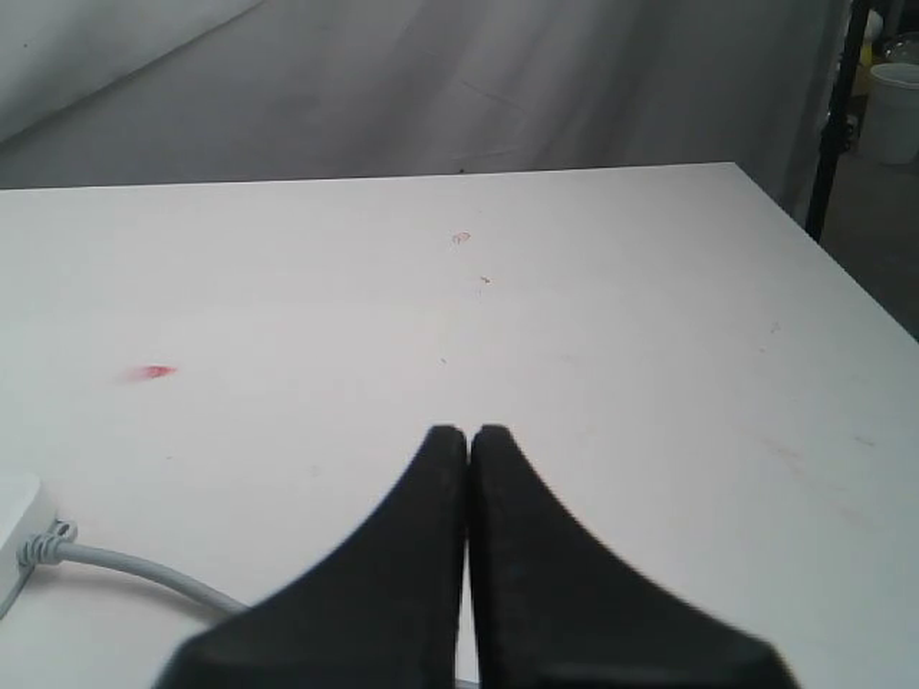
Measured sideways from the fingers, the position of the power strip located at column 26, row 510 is 18.1 centimetres to the left.
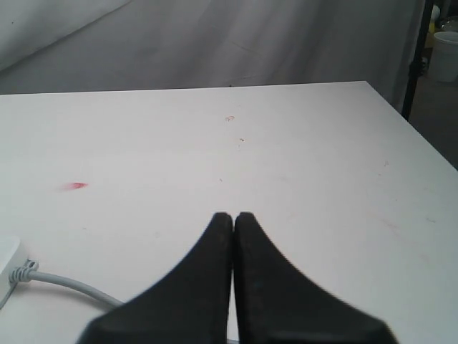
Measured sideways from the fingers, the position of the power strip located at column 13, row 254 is 18.2 centimetres to the left.
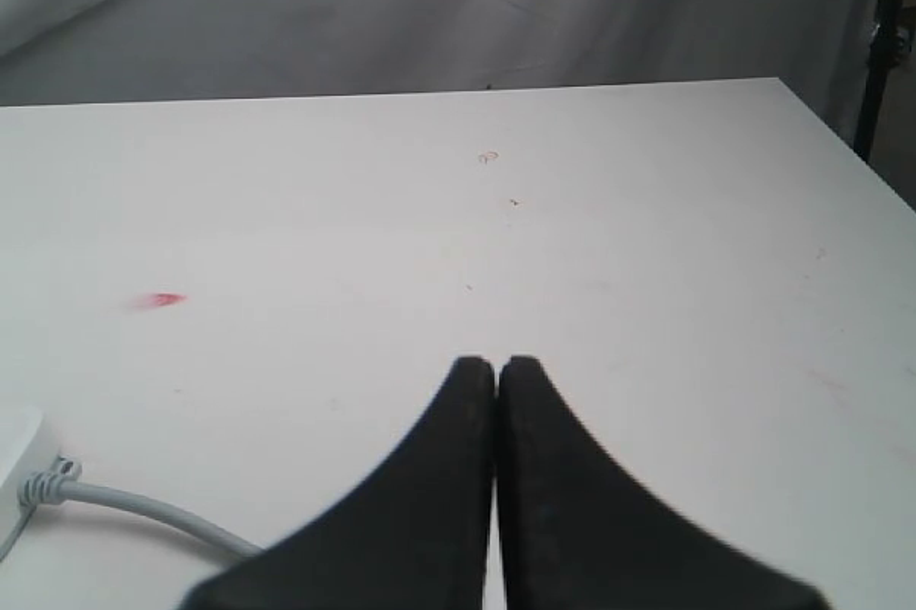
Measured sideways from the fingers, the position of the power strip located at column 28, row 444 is 18.2 centimetres to the left.
